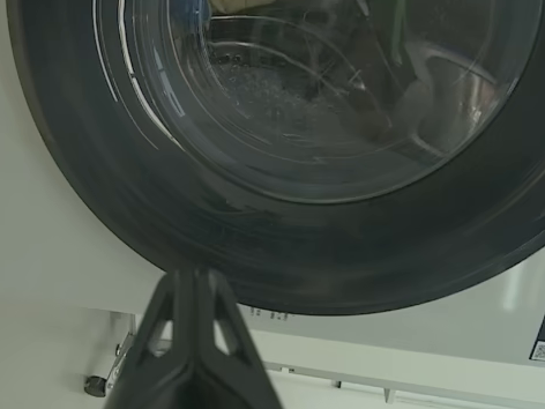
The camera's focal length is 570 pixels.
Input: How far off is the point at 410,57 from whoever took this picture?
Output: 46.2 cm.
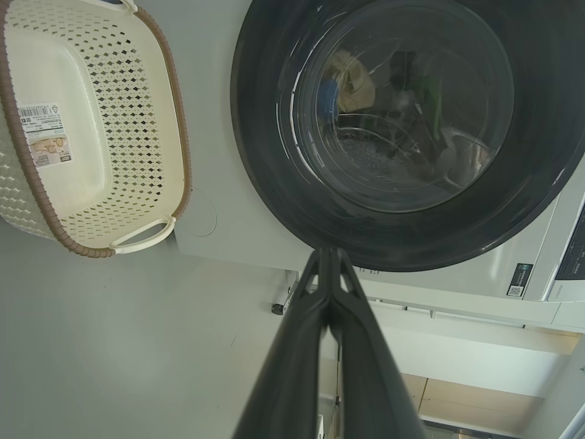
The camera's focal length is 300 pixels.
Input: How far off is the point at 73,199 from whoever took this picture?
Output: 47.3 cm.
